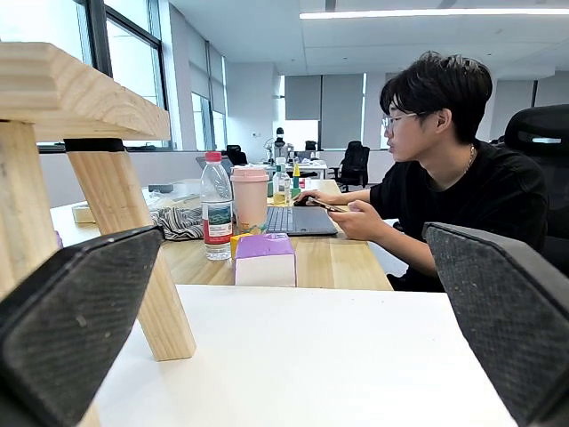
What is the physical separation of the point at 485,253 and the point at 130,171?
229 mm

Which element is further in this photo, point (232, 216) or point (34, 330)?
point (232, 216)

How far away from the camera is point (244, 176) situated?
0.600m

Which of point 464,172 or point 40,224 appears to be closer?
point 40,224

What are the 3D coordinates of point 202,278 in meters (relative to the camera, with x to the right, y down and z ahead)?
(-0.166, 0.109, 0.505)

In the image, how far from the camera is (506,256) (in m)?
0.062

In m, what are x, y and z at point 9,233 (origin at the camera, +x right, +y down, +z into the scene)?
(-0.123, 0.006, 0.117)

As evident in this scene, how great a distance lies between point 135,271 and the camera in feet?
0.263

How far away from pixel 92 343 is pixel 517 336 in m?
0.095

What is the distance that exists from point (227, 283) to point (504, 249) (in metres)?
0.467

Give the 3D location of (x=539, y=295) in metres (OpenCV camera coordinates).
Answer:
(0.049, 0.015, 0.054)

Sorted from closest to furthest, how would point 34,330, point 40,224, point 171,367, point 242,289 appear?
point 34,330
point 40,224
point 171,367
point 242,289

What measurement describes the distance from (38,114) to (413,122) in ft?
2.301

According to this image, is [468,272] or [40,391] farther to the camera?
[468,272]

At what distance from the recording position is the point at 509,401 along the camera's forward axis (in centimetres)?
6.3

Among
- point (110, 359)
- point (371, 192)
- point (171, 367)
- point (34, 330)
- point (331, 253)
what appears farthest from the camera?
point (371, 192)

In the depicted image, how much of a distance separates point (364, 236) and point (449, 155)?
0.289 m

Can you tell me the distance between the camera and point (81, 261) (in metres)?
0.058

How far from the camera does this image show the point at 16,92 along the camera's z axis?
9.2cm

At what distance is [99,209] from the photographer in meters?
0.207

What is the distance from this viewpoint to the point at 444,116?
0.623 m

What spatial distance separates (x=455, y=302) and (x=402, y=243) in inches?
23.35

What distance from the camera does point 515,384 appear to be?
6.1cm
